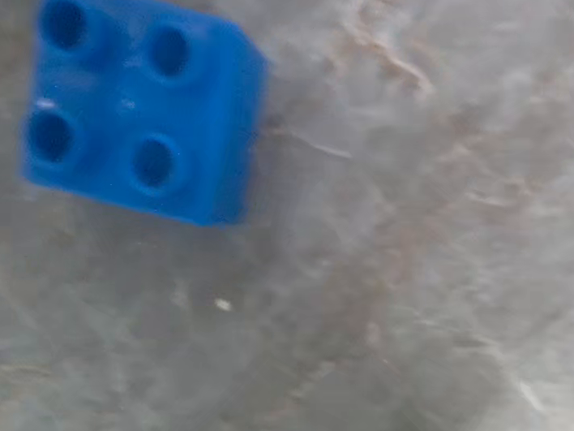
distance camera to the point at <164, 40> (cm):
9.9
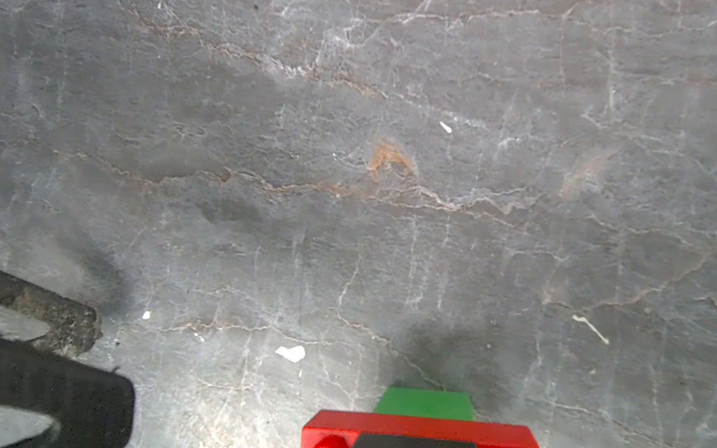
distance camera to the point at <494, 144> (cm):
18.2
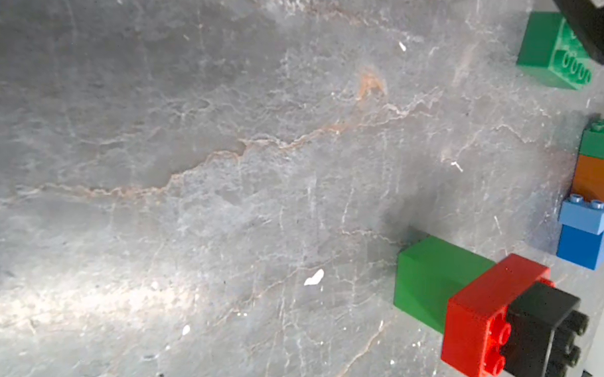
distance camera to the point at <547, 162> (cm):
36.3
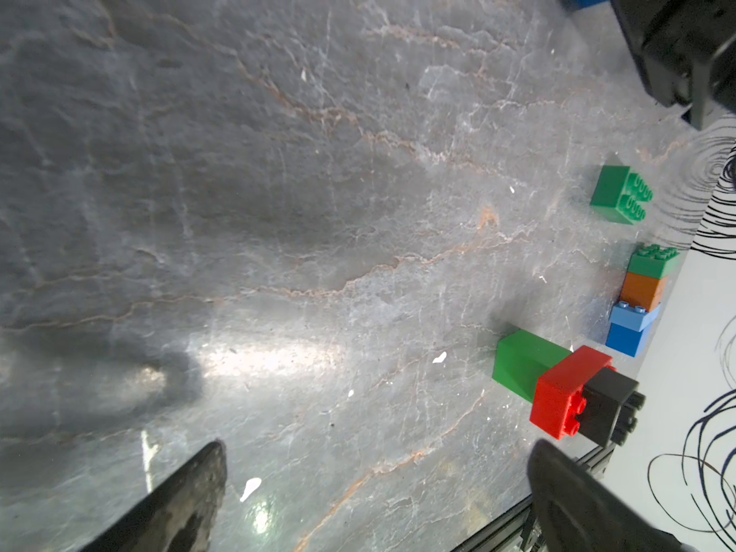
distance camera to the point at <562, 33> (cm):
17.2
